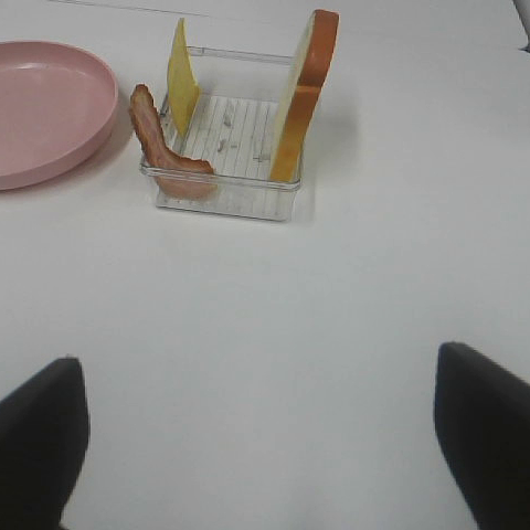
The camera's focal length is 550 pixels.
Hauling the bread slice near (315, 49) over to the bacon strip near (144, 113), which side of the bread slice near (315, 49) is the leading side, left or right? -> Left.
If a person has spotted the bacon strip near (144, 113), is looking rightward in the picture the right advice for finding the bread slice near (315, 49)? -> Yes.
